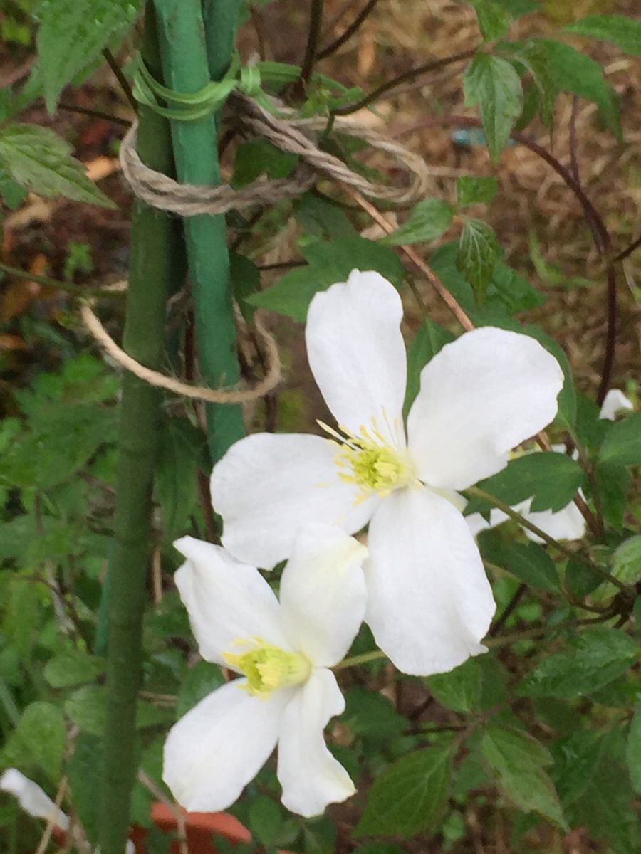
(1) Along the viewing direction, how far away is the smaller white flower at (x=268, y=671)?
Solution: 9.6 inches from the camera.
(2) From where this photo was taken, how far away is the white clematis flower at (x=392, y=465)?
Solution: Looks like 9.2 inches.
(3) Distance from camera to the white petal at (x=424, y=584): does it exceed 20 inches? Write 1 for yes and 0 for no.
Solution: 0
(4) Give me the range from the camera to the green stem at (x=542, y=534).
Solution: I'd estimate 9.9 inches.
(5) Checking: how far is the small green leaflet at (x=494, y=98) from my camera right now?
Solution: It's about 9.3 inches away.
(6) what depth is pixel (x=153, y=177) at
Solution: Its depth is about 9.0 inches.
